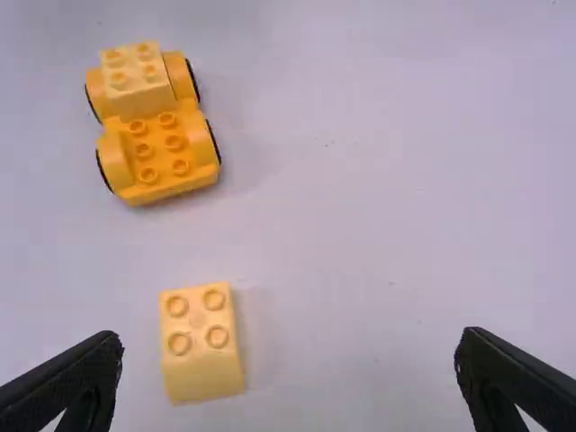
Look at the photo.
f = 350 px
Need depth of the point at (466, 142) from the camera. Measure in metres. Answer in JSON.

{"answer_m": 0.224}

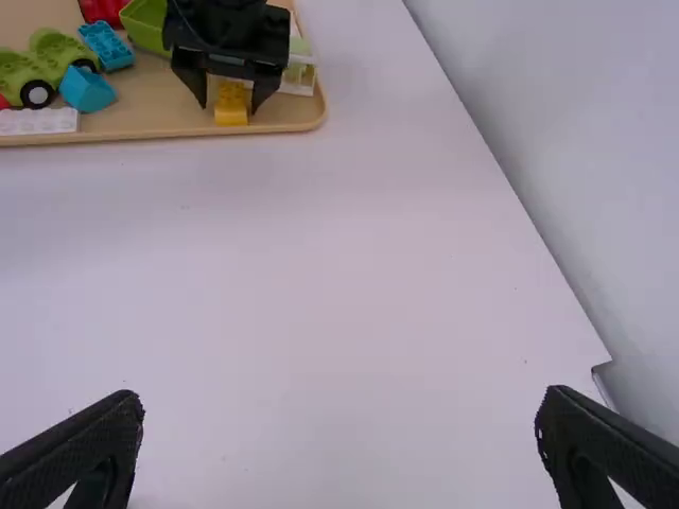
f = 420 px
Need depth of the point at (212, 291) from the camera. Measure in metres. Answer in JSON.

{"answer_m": 0.342}

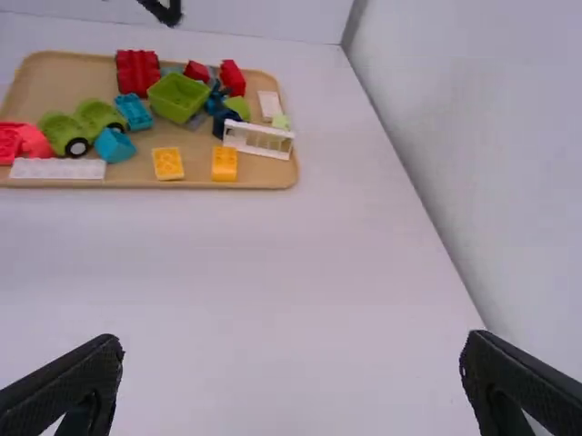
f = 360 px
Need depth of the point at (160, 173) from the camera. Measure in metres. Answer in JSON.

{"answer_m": 0.430}

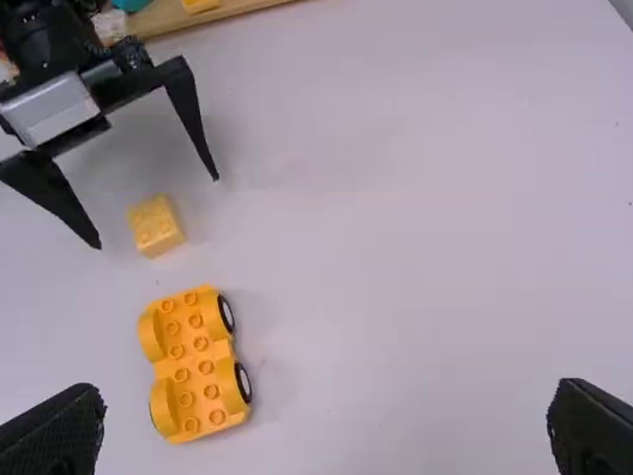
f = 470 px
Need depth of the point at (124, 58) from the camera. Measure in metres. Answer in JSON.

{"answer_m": 0.296}

